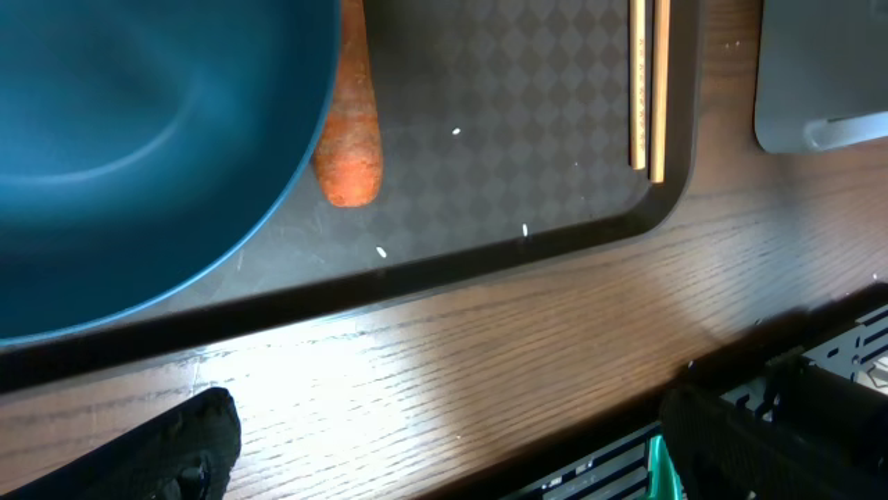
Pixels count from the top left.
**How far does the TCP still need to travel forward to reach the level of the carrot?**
105 millimetres

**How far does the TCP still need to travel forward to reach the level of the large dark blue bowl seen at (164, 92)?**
107 millimetres

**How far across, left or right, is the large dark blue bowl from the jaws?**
106 millimetres left

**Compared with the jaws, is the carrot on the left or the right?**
left

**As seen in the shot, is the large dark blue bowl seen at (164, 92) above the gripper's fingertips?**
yes

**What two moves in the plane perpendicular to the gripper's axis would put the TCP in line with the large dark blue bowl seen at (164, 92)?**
106 millimetres left / 52 millimetres up

